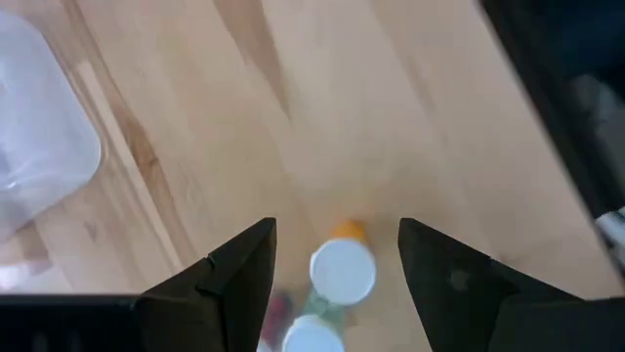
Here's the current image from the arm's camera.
Tell me the up/down offset of the white cap at (x=342, y=262) relative to the end effector's line of sight in the wrist image. A rough figure will do. Spell it out.
One inch down

Depth to the white cap at (x=342, y=262), please. A rough figure will do. Spell it out.
Five inches

